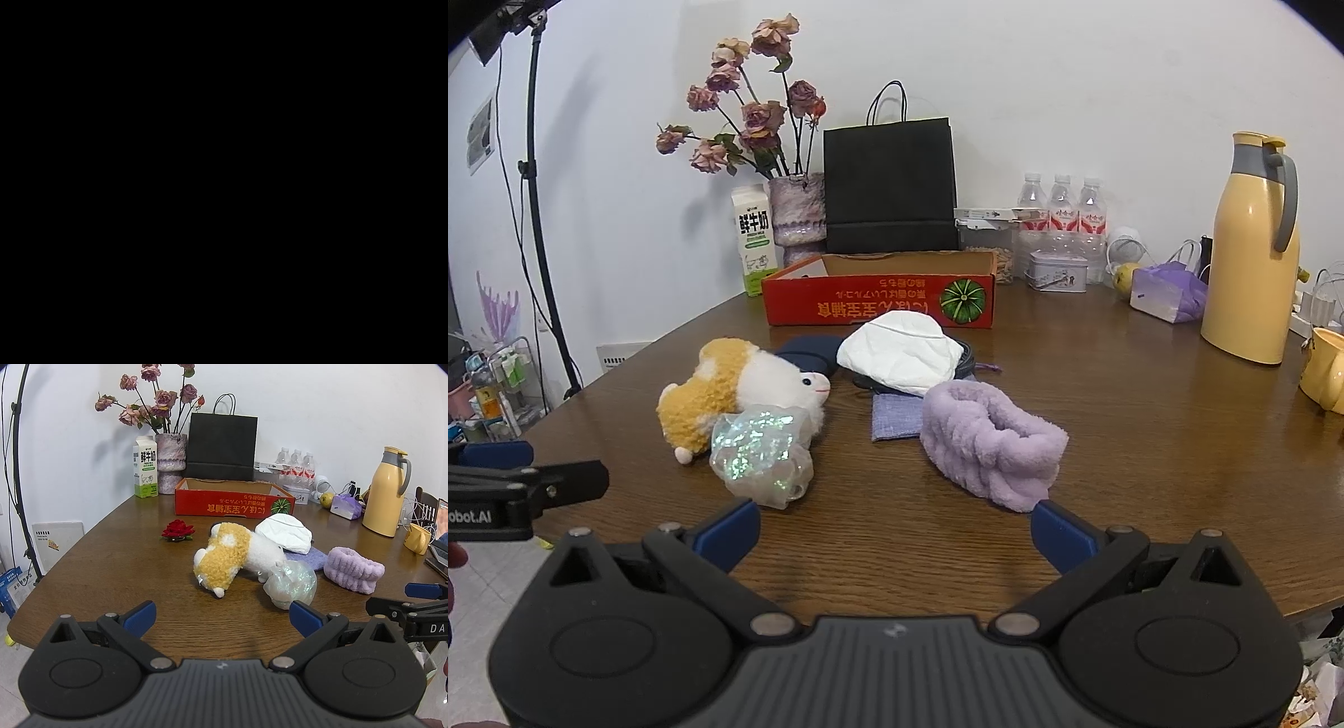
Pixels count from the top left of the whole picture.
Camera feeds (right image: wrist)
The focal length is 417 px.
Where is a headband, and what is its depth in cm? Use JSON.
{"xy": [987, 442], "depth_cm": 21.4}
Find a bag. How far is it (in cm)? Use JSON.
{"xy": [760, 453], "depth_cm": 22.4}
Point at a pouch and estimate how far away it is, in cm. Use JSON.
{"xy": [899, 357], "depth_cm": 36.9}
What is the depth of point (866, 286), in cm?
52.5
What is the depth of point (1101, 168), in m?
0.68
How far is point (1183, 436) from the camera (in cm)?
28.1
